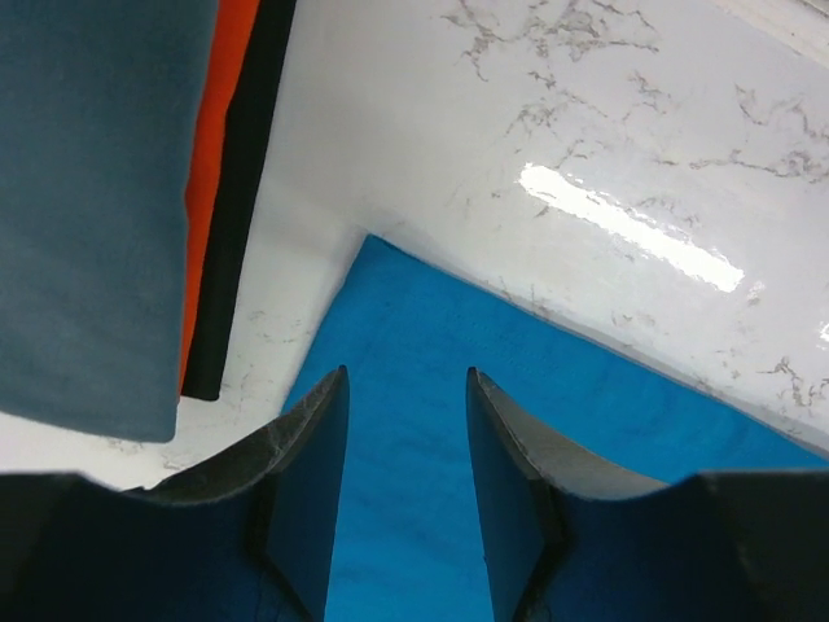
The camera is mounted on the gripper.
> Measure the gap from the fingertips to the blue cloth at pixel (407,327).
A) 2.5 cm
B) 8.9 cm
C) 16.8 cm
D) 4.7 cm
D
